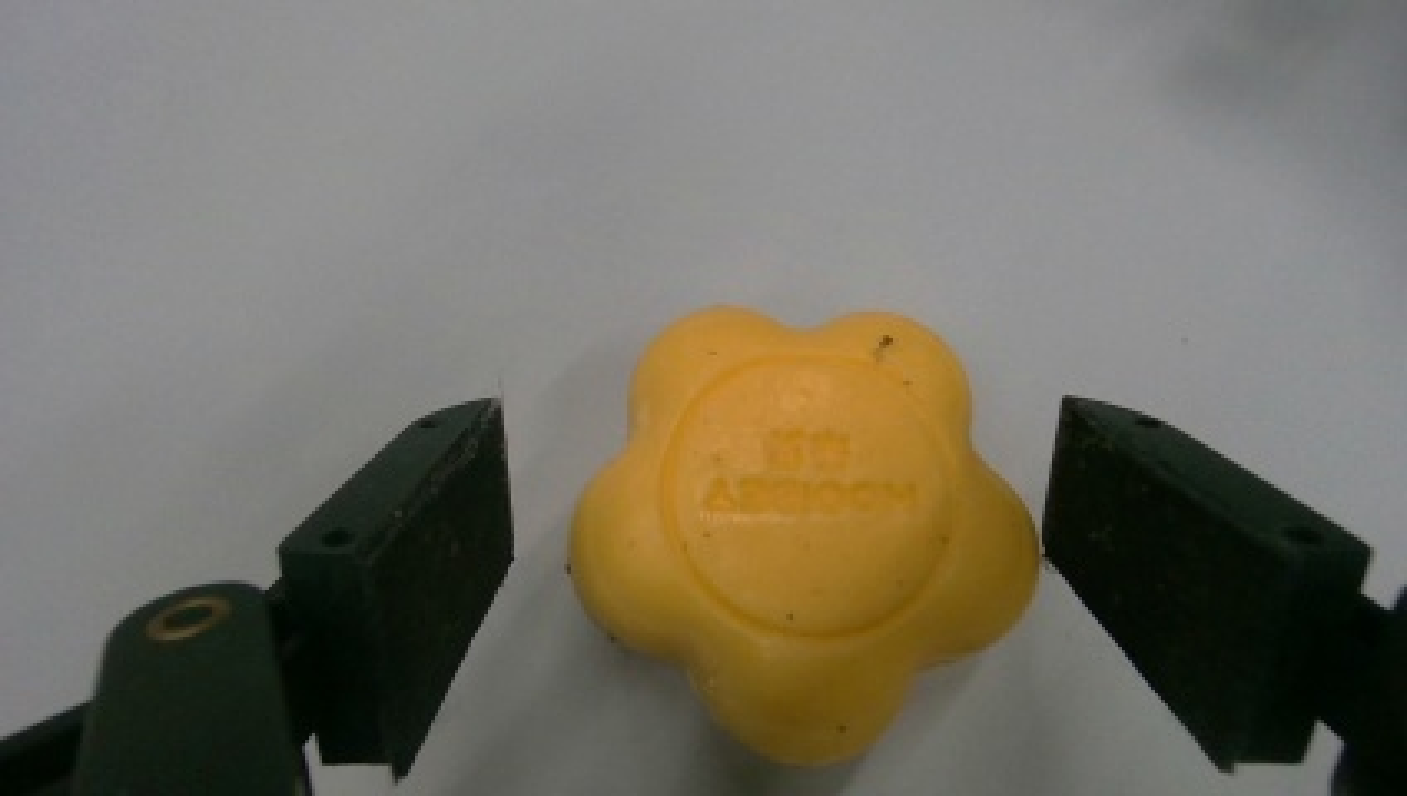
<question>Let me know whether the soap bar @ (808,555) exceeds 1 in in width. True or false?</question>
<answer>true</answer>
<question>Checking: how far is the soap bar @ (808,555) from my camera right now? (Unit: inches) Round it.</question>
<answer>The camera is 4 in from the soap bar @ (808,555).</answer>
